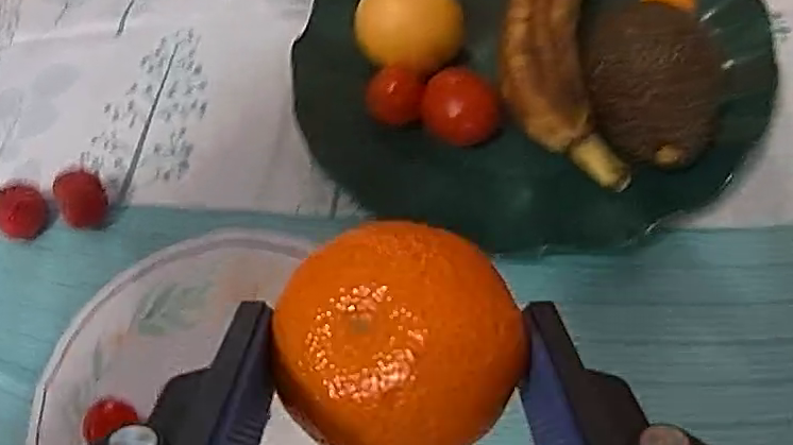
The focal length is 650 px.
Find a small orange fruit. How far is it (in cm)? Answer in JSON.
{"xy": [402, 344], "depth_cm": 10.0}
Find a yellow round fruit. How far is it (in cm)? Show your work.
Location: (407, 23)
Edge pixels: (357, 9), (464, 28)
Size in pixels = sqrt((464 - 357)^2 + (28 - 9)^2) = 109 px
True size: about 5.3 cm
Depth = focal length * true size / size in pixels = 650 * 5.3 / 109 = 31.6 cm
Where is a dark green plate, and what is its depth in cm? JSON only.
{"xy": [508, 195], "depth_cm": 27.7}
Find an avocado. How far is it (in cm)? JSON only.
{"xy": [650, 62], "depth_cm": 24.4}
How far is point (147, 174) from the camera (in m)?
0.34
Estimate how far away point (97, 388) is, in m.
0.27
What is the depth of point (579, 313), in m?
0.25
